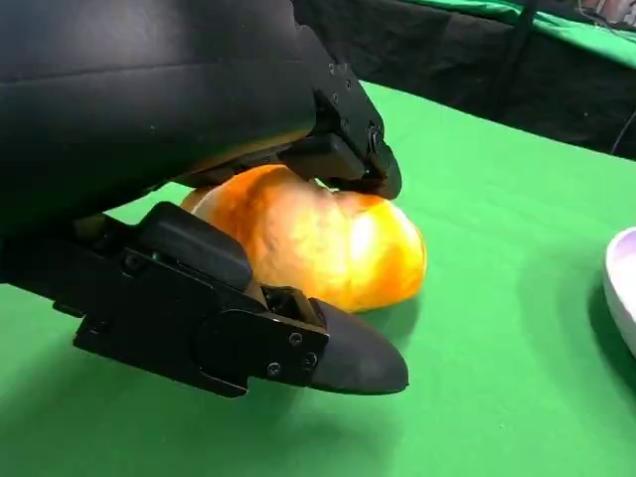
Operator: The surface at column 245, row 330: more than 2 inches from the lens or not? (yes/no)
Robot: Yes.
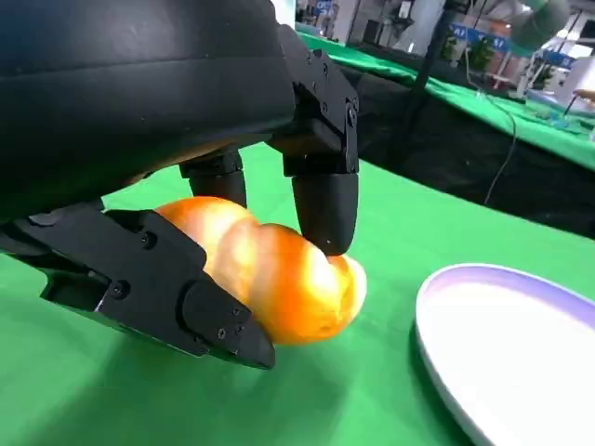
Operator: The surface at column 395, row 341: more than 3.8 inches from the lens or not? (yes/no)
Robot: Yes.
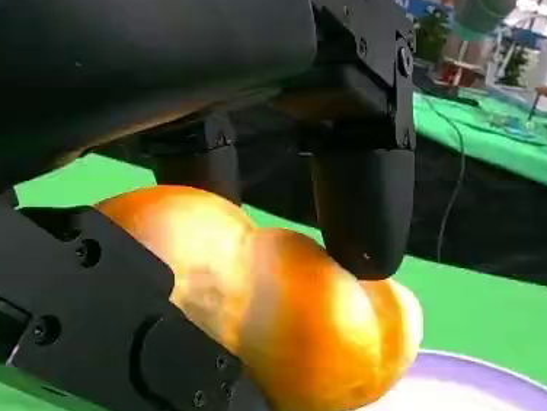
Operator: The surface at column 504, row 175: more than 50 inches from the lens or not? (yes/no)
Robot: No.
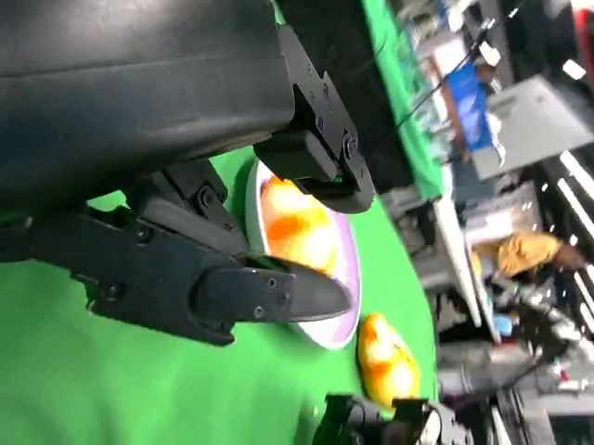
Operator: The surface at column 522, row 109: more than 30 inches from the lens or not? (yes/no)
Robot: Yes.
